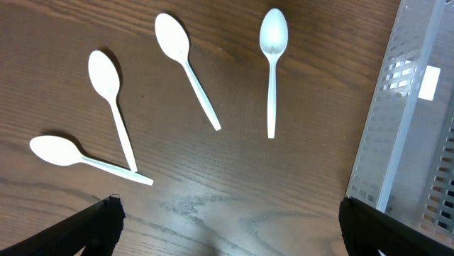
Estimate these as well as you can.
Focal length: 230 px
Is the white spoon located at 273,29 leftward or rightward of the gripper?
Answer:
right
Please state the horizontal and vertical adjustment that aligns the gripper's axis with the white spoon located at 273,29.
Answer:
right: 58 millimetres and up: 56 millimetres
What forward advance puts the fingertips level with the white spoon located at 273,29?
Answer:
257 millimetres
